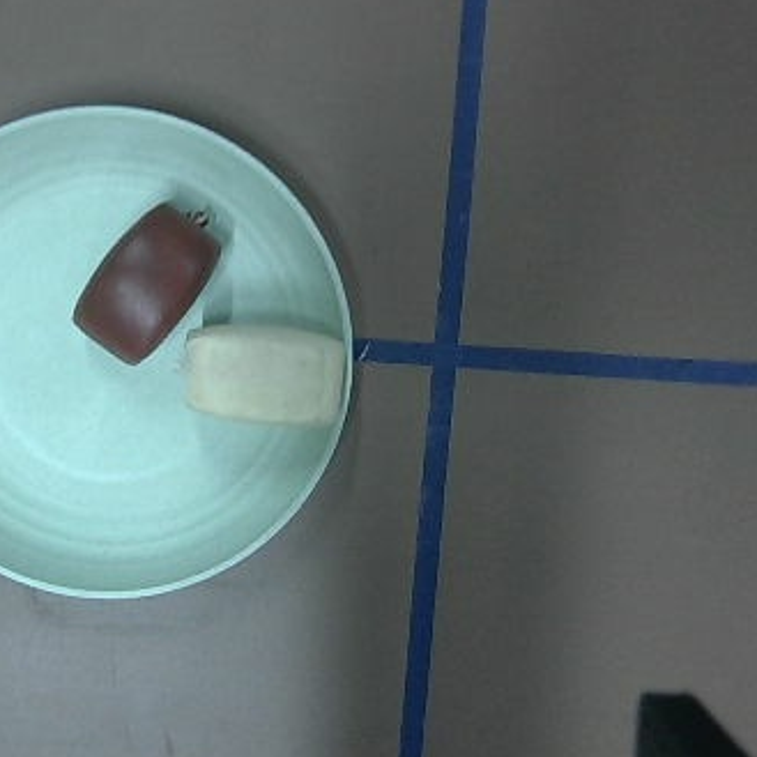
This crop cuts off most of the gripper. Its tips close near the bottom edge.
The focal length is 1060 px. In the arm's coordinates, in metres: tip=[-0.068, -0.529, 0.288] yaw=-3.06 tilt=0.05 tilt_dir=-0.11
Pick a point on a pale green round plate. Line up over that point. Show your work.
Pale green round plate: at (63, 463)
Going straight down, the gripper lands at: (283, 430)
Gap right in the picture ≈ -0.092 m
Gap up in the picture ≈ -0.022 m
Picture right, in the arm's axes = (cos(yaw), sin(yaw)) = (cos(-3.06), sin(-3.06)) = (-0.997, -0.082)
Picture up, in the arm's axes = (-sin(yaw), cos(yaw)) = (0.082, -0.997)
Move = gap right · picture right + gap up · picture up = -0.092 · (-0.997, -0.082) + (-0.022) · (0.082, -0.997) = (0.090, 0.029) m
Goal = tip + move = (-0.068, -0.529) + (0.090, 0.029) = (0.022, -0.500) m
Distance to move = √(0.090² + 0.029²) = 0.095 m
Lined up to begin with (within 0.02 m)? 0.095 ≥ 0.02, so no
